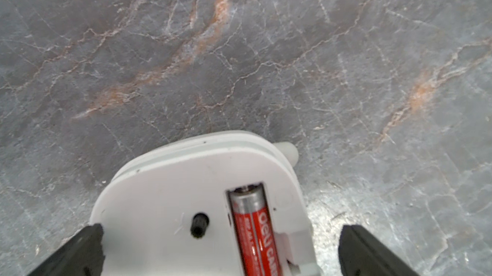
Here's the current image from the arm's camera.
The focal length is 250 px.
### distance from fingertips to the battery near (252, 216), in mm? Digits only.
16

